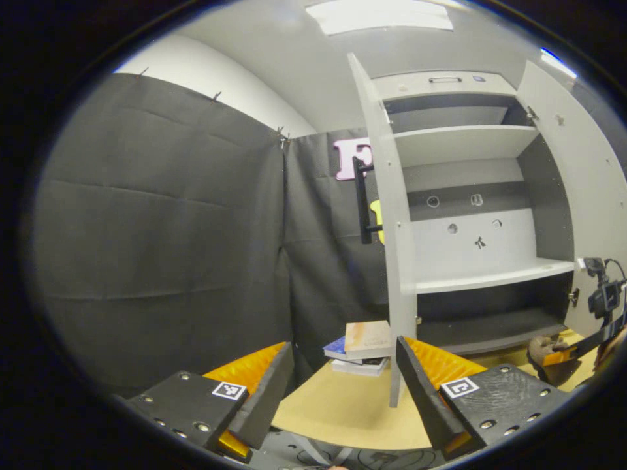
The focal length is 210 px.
Of the point at <488, 321> and the point at <231, 258>, the one with the larger depth is the point at <231, 258>.
Straight-line distance, the point at <231, 258> to the point at <488, 321>: 41.5 in.
From the lens, the point at <286, 301> is about 43.5 in away.
Given the point at <266, 260> and the point at <430, 104>, the farther one from the lens is the point at <266, 260>.
The actual distance between the point at <430, 104> and the point at <482, 170> is close to 13.5 in.
